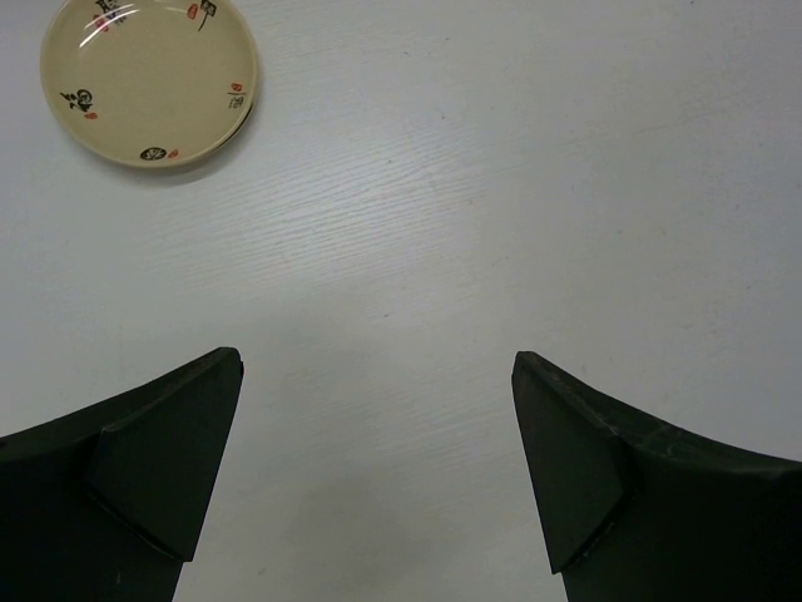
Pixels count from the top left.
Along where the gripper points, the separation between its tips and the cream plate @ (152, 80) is 29 centimetres.
